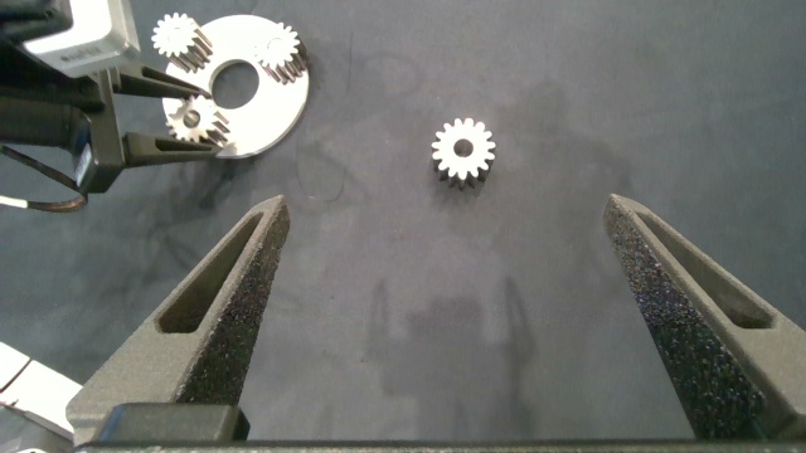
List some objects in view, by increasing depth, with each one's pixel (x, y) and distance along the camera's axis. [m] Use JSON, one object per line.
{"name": "silver metal gear", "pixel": [462, 155], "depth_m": 0.343}
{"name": "silver metal gear", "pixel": [283, 55], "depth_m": 0.347}
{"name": "silver metal gear", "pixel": [180, 39], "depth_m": 0.352}
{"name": "silver metal gear", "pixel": [198, 118], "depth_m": 0.353}
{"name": "round metal plate", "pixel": [275, 108], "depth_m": 0.366}

